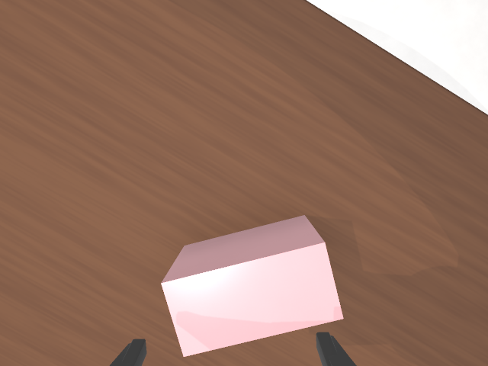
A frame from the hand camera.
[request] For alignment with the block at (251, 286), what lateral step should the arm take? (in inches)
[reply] right by 0.4
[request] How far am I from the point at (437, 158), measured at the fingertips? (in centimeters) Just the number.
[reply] 20.3
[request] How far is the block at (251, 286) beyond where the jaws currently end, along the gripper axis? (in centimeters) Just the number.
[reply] 3.3
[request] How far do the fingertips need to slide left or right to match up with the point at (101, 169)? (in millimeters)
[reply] left by 104
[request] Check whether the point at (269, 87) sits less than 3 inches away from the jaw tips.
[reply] no
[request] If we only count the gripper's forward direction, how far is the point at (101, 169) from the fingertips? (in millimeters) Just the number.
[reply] 110
